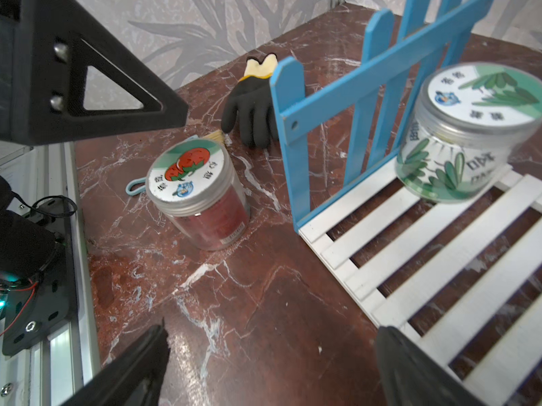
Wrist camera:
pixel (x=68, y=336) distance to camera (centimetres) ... 23.9
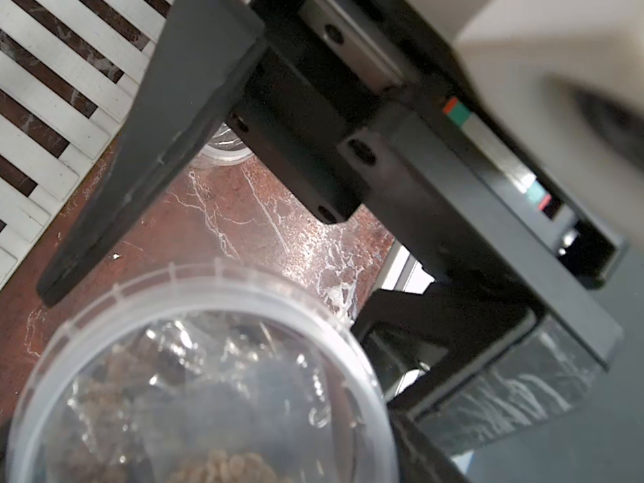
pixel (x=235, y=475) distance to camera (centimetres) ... 8.6
